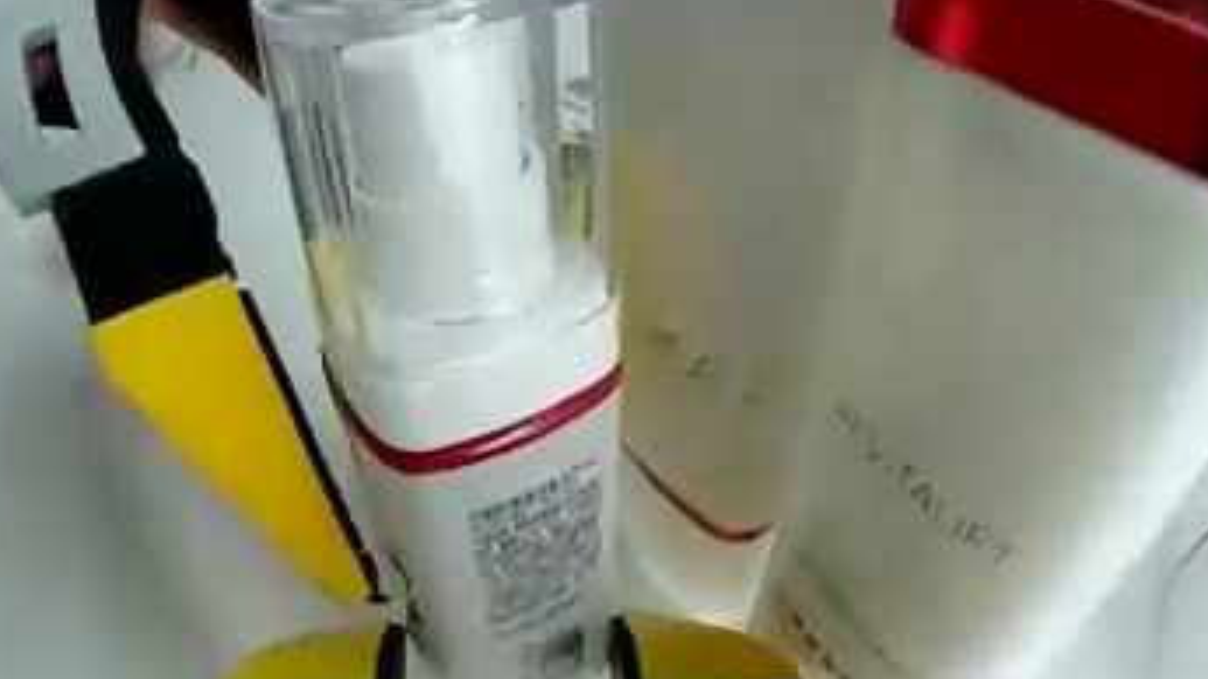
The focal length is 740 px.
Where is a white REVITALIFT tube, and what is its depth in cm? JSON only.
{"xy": [442, 173], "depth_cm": 5.7}
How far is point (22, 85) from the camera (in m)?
0.092
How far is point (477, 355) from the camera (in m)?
0.064
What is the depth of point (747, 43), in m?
0.076
